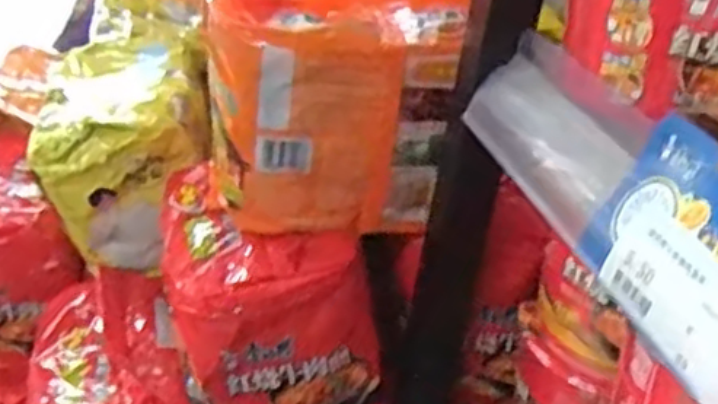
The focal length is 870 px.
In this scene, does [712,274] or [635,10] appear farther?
[635,10]

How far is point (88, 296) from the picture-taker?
707 millimetres

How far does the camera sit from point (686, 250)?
12.64 inches

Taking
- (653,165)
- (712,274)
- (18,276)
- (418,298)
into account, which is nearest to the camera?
(712,274)

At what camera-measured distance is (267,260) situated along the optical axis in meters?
0.565

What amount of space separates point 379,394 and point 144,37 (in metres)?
0.440

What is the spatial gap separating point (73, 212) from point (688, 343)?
1.730ft

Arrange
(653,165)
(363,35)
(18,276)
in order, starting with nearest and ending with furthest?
(653,165), (363,35), (18,276)

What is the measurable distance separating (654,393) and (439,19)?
27.8 centimetres

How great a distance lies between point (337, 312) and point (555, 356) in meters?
0.143

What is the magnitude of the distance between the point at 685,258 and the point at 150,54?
600mm

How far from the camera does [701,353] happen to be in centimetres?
29.9

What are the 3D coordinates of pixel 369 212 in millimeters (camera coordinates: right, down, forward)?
(7, 7, 591)

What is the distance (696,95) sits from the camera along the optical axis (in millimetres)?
385

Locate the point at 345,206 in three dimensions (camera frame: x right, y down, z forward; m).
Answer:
(-0.009, 0.003, 0.585)

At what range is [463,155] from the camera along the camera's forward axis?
0.523m

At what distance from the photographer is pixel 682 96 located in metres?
0.387

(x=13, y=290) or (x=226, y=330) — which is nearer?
(x=226, y=330)

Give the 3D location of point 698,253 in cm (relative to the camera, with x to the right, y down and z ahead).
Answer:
(12.1, 1.8, 31.7)

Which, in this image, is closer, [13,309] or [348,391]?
[348,391]

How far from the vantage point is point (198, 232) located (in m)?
0.622

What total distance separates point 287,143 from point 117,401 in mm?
235

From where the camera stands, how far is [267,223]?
1.890ft
